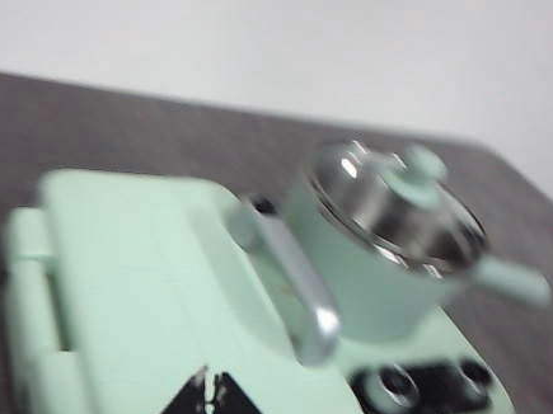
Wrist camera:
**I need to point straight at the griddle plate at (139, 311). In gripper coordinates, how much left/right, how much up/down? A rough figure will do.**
Left by 4 cm, then down by 8 cm.

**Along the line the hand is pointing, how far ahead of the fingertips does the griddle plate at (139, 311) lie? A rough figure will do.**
About 20 cm.

